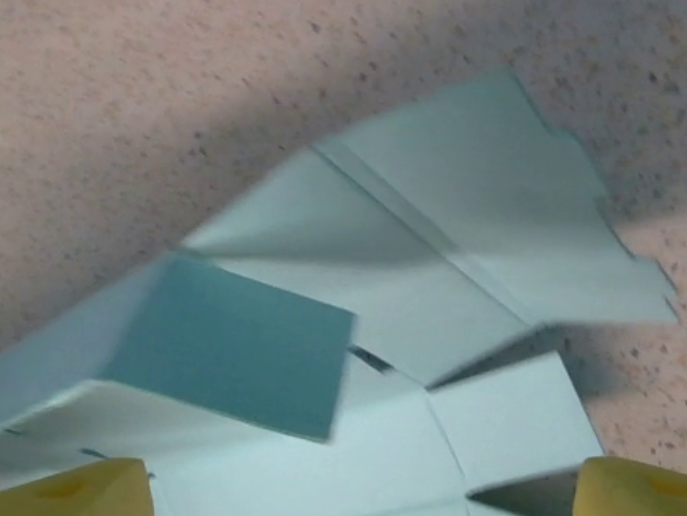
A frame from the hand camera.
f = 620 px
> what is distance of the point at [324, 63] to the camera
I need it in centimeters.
Roughly 27.2 centimeters.
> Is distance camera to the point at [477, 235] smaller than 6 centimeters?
No.
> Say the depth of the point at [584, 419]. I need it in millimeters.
Roughly 192 millimeters.
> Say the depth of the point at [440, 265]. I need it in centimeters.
Roughly 15.8 centimeters.
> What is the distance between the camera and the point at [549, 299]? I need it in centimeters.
Roughly 17.9 centimeters.
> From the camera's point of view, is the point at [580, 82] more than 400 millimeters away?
No.
